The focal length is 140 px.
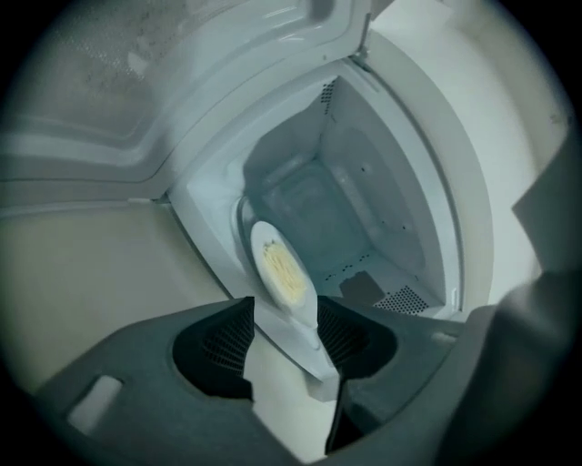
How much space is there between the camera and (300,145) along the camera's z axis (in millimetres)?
234

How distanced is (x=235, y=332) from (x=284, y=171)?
32.8 centimetres

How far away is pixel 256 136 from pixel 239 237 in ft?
0.354

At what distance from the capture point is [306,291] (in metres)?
0.198

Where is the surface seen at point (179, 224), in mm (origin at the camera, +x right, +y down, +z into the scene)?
(-126, -8, 132)

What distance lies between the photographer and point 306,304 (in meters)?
0.180

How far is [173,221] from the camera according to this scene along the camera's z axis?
0.126 m

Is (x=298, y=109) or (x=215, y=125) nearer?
(x=215, y=125)

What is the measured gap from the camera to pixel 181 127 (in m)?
0.069

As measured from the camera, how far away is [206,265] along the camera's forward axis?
0.466 ft

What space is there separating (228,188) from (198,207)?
66 millimetres

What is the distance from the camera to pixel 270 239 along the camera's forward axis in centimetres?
18.9

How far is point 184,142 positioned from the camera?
0.080 meters

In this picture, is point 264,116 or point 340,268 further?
point 340,268

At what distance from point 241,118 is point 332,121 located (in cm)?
11.9

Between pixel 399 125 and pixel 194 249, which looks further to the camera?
pixel 194 249

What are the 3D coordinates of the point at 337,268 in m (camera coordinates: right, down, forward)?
(0.133, 0.105, 0.365)
